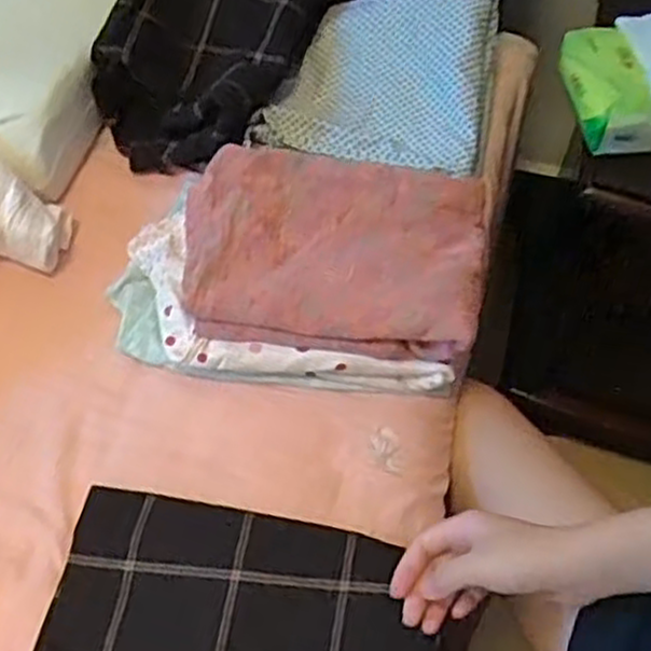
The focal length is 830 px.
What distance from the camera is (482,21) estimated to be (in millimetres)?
833

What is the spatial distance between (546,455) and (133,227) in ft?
1.487

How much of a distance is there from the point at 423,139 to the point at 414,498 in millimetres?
343

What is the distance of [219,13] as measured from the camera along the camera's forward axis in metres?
0.877

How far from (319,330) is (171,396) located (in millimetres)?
138

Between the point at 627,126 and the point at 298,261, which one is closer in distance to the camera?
the point at 298,261

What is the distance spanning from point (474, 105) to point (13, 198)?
0.451 metres

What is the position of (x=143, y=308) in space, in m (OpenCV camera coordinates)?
(-0.161, -0.015, 0.727)

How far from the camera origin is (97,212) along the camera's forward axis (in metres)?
0.813

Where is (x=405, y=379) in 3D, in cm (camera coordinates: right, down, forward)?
(6.6, 4.4, 68.9)

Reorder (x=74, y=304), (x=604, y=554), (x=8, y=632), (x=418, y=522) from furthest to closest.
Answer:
1. (x=74, y=304)
2. (x=418, y=522)
3. (x=8, y=632)
4. (x=604, y=554)

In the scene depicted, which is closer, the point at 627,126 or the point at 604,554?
the point at 604,554

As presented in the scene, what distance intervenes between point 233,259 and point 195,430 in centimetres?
14.3

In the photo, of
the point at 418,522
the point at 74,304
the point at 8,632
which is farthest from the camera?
the point at 74,304

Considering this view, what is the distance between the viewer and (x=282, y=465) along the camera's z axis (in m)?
0.654

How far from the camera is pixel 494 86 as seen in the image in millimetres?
863

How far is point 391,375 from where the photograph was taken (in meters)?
0.685

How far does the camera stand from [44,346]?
729 mm

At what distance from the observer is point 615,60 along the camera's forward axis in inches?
31.11

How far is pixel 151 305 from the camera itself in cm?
72.3

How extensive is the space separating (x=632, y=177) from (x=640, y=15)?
0.518 feet

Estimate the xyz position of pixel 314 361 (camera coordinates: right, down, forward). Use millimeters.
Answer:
(-10, 29, 673)

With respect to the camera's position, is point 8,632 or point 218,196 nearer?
point 8,632
